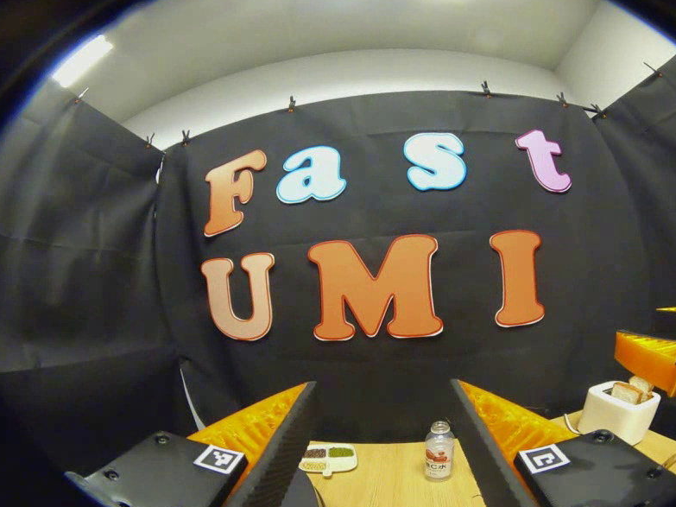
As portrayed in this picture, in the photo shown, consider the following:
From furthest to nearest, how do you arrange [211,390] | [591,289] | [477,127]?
[211,390]
[477,127]
[591,289]

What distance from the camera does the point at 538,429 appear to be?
2.55 inches

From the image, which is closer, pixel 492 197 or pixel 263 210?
pixel 492 197

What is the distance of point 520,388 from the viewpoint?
0.58m

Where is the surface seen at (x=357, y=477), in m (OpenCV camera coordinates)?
(0.020, 0.616, 0.465)

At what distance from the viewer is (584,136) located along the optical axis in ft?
2.15

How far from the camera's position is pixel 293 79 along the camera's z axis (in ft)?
3.78

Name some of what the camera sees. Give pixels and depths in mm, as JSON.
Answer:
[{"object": "small bottle", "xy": [438, 460], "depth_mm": 376}]

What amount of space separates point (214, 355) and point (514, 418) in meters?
1.19

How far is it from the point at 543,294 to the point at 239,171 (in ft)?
3.97

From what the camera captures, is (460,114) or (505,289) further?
(460,114)

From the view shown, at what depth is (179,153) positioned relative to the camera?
1.19m

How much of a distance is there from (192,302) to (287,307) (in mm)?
507

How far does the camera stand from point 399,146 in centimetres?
85.1

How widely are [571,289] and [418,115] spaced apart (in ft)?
2.77

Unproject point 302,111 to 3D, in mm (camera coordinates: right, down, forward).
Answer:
(-169, -676, 1022)

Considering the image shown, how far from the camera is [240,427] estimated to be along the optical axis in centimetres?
8.8

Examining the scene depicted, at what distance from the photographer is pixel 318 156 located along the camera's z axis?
3.073 ft
